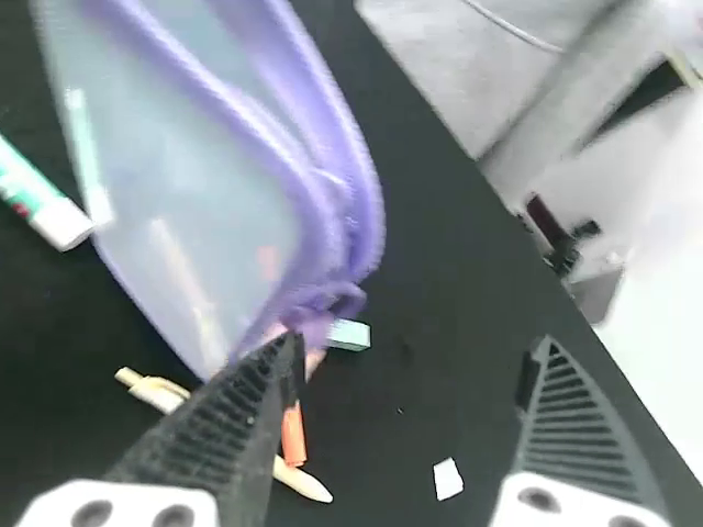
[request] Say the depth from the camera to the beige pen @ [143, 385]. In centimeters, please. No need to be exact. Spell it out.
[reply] twenty-seven centimetres
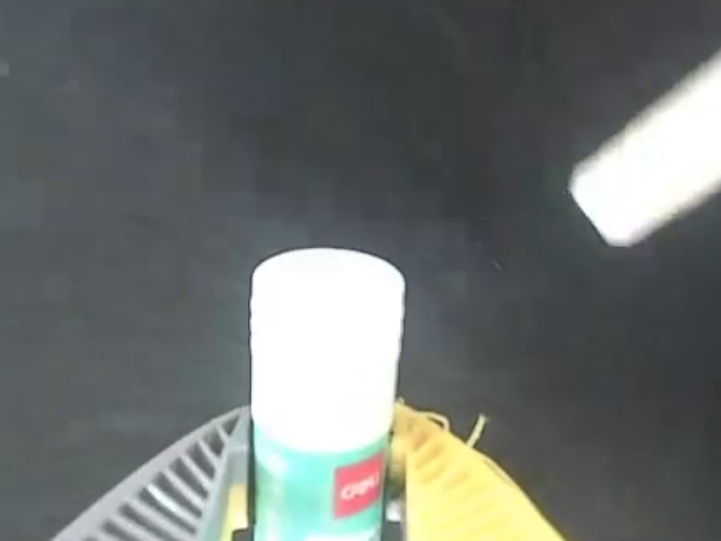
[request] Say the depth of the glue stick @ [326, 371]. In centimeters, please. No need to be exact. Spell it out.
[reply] eleven centimetres
